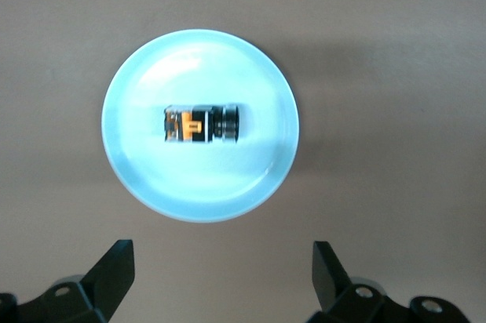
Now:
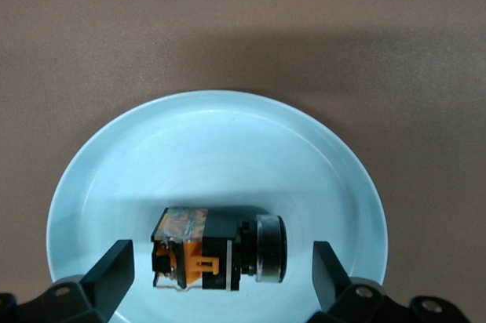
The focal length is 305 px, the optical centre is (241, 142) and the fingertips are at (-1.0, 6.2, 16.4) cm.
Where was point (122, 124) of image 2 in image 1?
[145, 51]
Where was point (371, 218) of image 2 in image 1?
[290, 114]
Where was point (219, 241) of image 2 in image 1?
[201, 113]
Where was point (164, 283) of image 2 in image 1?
[171, 139]
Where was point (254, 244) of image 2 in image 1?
[221, 118]
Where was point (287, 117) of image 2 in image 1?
[248, 52]
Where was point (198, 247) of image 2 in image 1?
[189, 116]
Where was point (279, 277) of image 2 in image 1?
[234, 136]
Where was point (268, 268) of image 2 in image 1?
[228, 130]
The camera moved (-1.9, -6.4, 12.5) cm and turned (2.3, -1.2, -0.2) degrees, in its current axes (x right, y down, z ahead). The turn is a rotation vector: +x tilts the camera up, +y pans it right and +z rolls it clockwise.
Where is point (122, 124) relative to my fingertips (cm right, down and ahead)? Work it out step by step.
In image 1: (145, 51)
Lens distortion: small
Corrected for the turn = (145, 51) rotated by (-2.3, 1.2, 0.2) degrees = (153, 64)
Parallax in y = 64 − 124 = -60 px
Pixels from centre = 64 − 142 = -78 px
Depth = (focal length × move down − pixels from centre × move ahead) / parallax = (305 × (-6.4) − (-78) × 12.5) / (-60) = (-1952 − (-975)) / (-60) = -977 / (-60) = 16.3 cm
Right of the camera = (x − centre x) × depth / focal length = (122 − 241) × 16.3 / 305 = -6.4 cm
Down from the camera = (y − centre y) × depth / focal length = (124 − 142) × 16.3 / 305 = -1.0 cm
From the fingertips = (right, down, depth) − fingertips = (-6.4, -1.0, 16.3) − (-1.0, 6.2, 16.4) = (-5.4, -7.2, -0.1) cm
Would closing now pinch that exact spot? no
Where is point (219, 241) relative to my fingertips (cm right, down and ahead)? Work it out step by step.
In image 1: (201, 113)
Lens distortion: small
Corrected for the turn = (201, 113) rotated by (-2.3, 1.2, 0.2) degrees = (208, 125)
Parallax in y = 125 − 241 = -116 px
Pixels from centre = 125 − 142 = -17 px
Depth = (focal length × move down − pixels from centre × move ahead) / parallax = (305 × (-6.4) − (-17) × 12.5) / (-116) = (-1952 − (-212.5)) / (-116) = -1739.5 / (-116) = 15.0 cm
Right of the camera = (x − centre x) × depth / focal length = (219 − 241) × 15.0 / 305 = -1.1 cm
Down from the camera = (y − centre y) × depth / focal length = (241 − 142) × 15.0 / 305 = 4.9 cm
From the fingertips = (right, down, depth) − fingertips = (-1.1, 4.9, 15.0) − (-1.0, 6.2, 16.4) = (-0.1, -1.3, -1.4) cm
Would closing now pinch that exact spot? maybe
